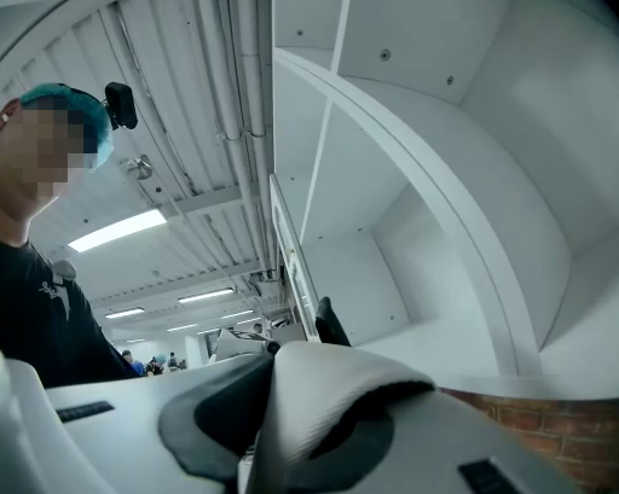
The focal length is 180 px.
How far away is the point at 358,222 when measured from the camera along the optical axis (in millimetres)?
509

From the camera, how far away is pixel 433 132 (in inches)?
4.37

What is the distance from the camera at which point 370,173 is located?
340mm

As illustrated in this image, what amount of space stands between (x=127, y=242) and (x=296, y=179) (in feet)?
8.764

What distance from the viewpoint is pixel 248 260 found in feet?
11.258

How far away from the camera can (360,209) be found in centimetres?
45.0

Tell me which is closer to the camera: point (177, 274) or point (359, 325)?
point (359, 325)

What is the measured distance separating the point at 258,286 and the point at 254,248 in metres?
0.896

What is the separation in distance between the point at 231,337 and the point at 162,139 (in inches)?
67.48

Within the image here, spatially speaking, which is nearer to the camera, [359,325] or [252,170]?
[359,325]

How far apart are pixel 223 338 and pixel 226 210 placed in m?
2.213

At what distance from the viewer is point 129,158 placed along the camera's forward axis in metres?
1.059

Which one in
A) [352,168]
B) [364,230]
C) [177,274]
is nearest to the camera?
[352,168]

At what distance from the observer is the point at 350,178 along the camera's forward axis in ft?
1.100

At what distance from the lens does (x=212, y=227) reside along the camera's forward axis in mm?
2284

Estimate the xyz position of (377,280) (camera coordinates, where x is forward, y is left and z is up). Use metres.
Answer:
(0.512, -0.198, -0.094)

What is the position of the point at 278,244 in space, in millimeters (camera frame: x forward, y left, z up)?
(2451, 415, 36)

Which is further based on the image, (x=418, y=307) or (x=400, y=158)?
(x=418, y=307)

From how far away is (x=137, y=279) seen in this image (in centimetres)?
255.0

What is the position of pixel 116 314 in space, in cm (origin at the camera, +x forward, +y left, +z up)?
(259.0, 429.1, -143.4)

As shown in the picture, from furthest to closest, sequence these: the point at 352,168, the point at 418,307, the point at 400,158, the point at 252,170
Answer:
1. the point at 252,170
2. the point at 418,307
3. the point at 352,168
4. the point at 400,158

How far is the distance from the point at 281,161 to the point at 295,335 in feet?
8.352

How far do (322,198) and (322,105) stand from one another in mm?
339
